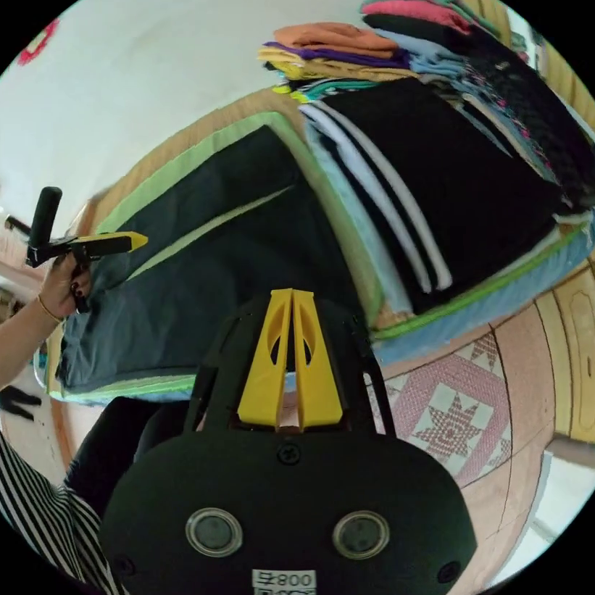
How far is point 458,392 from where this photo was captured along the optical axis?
0.657m

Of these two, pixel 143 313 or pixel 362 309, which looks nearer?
pixel 362 309

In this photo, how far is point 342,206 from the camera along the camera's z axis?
1.089 feet

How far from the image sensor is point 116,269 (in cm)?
48.7

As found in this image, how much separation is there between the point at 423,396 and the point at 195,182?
43.84 inches

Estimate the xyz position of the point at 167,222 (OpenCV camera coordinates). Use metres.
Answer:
(-0.352, -0.204, 0.468)

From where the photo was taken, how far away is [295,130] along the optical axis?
0.448m

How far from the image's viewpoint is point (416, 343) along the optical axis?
291 mm

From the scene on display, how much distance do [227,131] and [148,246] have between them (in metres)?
0.471

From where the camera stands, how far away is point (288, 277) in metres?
0.318

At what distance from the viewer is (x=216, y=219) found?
405 millimetres

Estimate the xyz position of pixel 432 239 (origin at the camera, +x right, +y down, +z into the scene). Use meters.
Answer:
(0.154, -0.066, 0.200)

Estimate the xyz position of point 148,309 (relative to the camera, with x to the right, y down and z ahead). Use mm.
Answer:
(-328, 27, 378)

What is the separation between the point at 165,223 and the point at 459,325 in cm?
70.5

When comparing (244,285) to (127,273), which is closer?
(244,285)

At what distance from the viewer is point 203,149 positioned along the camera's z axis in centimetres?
54.6

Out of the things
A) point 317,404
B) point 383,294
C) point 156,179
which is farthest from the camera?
point 156,179

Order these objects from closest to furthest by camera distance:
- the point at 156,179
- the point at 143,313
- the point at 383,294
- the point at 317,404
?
the point at 317,404 < the point at 383,294 < the point at 143,313 < the point at 156,179

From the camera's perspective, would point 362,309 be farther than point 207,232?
No

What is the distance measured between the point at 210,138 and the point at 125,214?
1.467 ft

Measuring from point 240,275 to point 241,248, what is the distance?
5.4cm

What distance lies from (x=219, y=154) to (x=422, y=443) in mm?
1302

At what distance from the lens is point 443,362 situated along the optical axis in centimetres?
71.1
